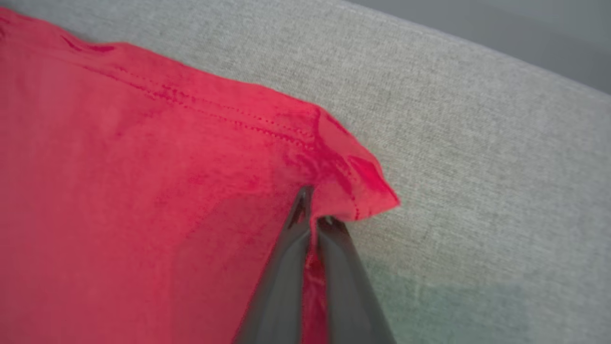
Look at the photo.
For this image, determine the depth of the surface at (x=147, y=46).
Close to 4.3 inches.

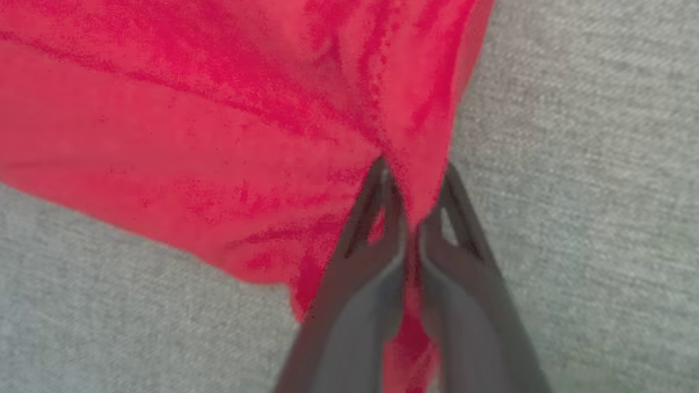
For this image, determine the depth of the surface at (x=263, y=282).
Close to 4.9 inches.

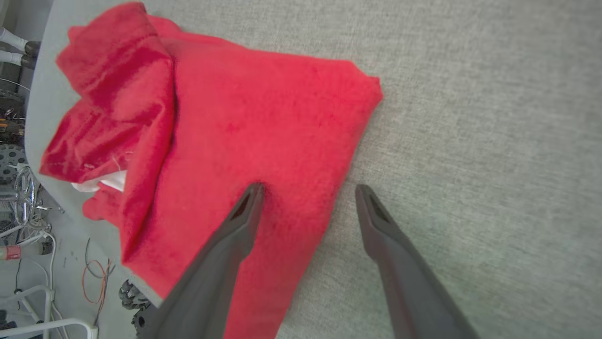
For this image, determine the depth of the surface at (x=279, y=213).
Close to 4.6 inches.

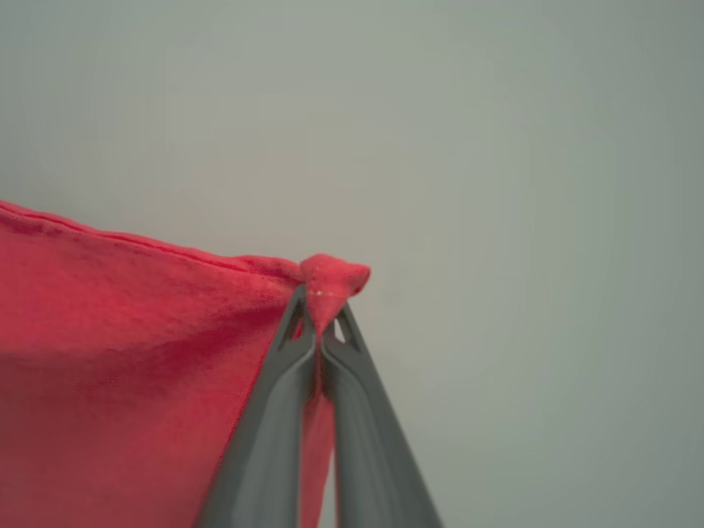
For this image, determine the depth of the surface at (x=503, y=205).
Close to 12.4 inches.

